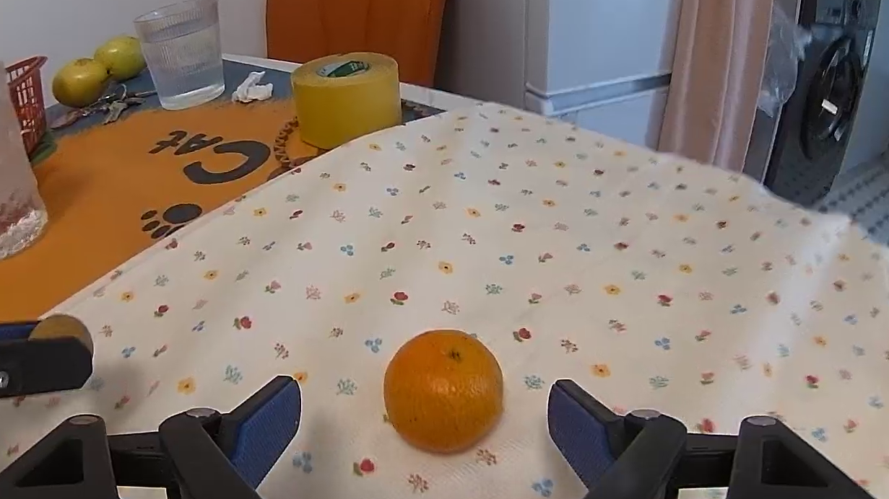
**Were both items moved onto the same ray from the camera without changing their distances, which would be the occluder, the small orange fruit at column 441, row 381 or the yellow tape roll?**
the small orange fruit

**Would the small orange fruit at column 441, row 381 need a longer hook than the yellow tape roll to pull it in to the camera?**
no

